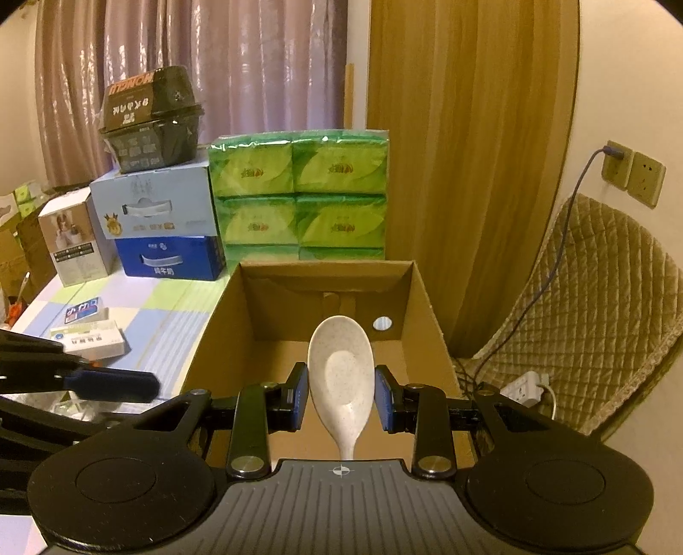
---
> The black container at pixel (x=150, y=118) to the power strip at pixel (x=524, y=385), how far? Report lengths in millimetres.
866 millimeters
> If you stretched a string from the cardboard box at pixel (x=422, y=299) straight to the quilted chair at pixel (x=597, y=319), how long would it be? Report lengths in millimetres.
424 millimeters
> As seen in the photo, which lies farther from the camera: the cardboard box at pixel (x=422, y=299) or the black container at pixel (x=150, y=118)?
The black container
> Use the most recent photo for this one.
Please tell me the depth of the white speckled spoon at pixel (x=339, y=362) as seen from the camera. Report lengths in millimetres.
155 millimeters
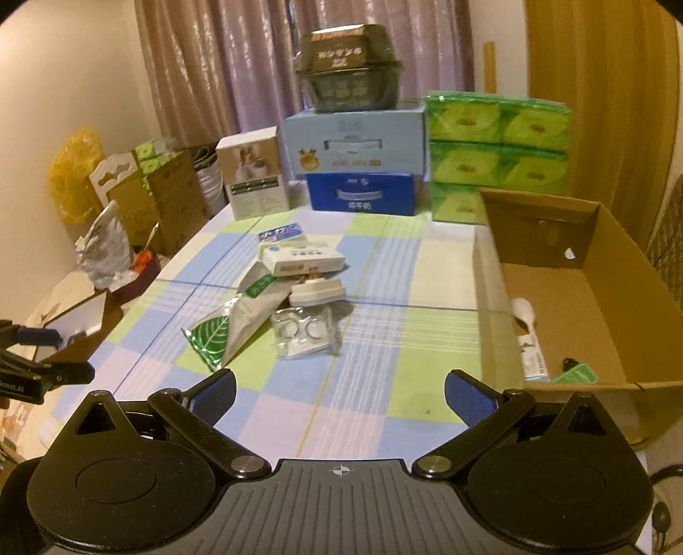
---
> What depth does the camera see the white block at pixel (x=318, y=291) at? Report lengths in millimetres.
405 millimeters
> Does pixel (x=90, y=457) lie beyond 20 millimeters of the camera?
Yes
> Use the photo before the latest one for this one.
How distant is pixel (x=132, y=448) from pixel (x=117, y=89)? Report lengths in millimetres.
573 millimeters
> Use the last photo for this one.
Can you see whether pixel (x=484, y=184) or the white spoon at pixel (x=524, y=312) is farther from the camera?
Pixel (x=484, y=184)
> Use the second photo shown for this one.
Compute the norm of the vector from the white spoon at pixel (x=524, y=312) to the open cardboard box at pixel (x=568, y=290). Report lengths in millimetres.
127 millimeters
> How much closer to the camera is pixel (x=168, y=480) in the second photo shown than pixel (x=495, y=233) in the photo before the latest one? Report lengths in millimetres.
678 millimeters
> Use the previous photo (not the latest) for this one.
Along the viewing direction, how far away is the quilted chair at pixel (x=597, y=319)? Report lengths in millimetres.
459 millimeters
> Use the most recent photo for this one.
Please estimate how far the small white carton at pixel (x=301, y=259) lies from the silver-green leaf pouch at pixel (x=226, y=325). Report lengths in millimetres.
143 millimeters
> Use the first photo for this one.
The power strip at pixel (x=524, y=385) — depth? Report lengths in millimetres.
595 millimeters
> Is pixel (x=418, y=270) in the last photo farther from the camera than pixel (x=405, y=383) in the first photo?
Yes
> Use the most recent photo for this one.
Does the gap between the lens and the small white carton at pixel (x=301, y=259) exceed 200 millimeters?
Yes
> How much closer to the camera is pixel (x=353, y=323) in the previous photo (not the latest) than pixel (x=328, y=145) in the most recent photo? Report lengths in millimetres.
420 millimeters
